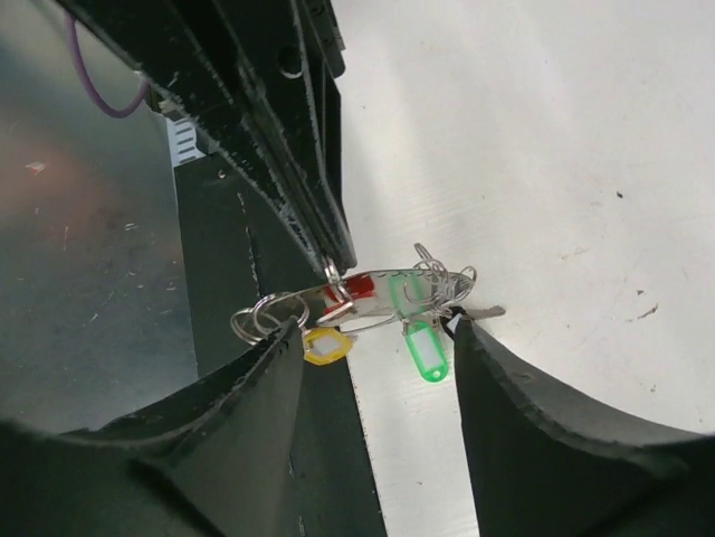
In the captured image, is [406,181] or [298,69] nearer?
[298,69]

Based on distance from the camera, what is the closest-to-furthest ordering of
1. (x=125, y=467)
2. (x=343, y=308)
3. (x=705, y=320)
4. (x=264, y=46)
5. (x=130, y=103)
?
(x=125, y=467) → (x=264, y=46) → (x=343, y=308) → (x=705, y=320) → (x=130, y=103)

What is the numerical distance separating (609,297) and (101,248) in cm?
45.5

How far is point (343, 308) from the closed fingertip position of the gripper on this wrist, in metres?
0.05

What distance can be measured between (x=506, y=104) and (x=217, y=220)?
0.925ft

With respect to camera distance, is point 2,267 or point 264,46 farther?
point 2,267

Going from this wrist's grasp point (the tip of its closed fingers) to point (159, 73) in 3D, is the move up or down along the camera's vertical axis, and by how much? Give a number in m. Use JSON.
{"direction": "up", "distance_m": 0.075}

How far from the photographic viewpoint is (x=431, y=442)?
35.7 cm

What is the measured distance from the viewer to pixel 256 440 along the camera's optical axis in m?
0.09

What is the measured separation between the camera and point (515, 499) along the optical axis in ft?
0.25

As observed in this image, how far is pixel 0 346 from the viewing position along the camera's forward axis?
468 millimetres

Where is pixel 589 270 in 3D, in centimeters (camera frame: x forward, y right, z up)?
(36.6, 18.1, -0.1)

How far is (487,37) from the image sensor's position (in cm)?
44.5

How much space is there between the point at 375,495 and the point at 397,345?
11.3 cm

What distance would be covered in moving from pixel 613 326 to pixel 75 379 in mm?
457

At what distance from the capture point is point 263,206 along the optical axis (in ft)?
1.46

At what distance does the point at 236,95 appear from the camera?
0.15 meters

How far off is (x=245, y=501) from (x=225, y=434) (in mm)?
18

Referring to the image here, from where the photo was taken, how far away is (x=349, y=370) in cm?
38.7

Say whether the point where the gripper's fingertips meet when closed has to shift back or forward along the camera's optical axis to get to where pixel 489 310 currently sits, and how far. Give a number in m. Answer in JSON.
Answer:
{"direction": "forward", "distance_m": 0.225}

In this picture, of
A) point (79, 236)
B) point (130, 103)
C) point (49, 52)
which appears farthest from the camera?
point (49, 52)

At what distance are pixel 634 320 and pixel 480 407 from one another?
30.5 centimetres

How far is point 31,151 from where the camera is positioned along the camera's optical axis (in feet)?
1.73

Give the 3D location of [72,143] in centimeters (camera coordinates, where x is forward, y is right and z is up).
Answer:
(51.9, -29.9, 13.1)

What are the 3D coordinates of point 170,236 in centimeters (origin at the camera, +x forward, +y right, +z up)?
(46.0, -17.5, 3.0)

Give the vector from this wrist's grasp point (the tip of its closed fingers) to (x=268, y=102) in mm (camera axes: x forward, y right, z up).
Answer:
(3, -34, 71)

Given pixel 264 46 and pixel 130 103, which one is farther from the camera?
pixel 130 103
